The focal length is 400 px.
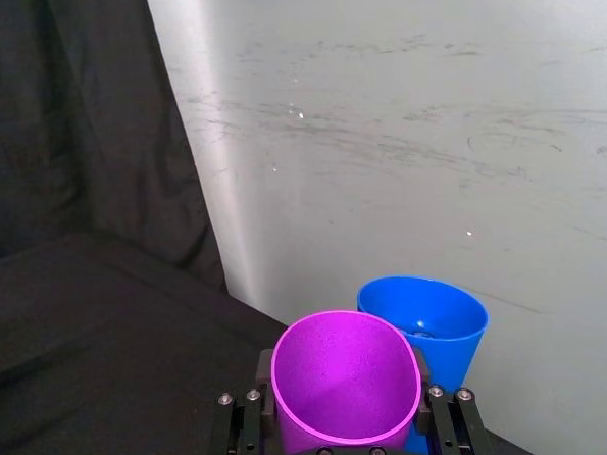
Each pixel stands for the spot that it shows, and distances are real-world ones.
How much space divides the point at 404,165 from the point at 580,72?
0.24 m

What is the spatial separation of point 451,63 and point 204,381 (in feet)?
1.54

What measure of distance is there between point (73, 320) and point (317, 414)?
44.8 centimetres

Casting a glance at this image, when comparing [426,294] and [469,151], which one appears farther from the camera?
[469,151]

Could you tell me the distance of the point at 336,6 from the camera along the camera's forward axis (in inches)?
23.11

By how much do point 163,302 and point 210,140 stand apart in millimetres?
497

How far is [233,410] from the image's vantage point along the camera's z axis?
136 millimetres

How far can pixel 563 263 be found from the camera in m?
0.49

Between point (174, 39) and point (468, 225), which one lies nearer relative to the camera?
point (468, 225)

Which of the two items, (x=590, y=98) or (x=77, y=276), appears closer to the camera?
(x=590, y=98)

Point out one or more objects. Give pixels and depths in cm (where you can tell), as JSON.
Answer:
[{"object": "purple cup", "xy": [344, 382], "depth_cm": 17.2}, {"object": "blue cup", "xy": [435, 316]}]

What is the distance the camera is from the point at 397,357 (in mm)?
156

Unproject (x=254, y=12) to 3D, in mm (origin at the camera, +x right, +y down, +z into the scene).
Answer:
(-85, -374, 703)

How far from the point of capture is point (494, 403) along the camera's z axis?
64.4 cm

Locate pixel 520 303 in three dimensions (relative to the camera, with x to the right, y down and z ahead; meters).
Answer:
(0.302, 0.106, 0.548)

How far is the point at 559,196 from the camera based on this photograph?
18.32 inches

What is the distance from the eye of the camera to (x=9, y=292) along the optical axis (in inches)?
22.78

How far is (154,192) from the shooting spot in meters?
0.82
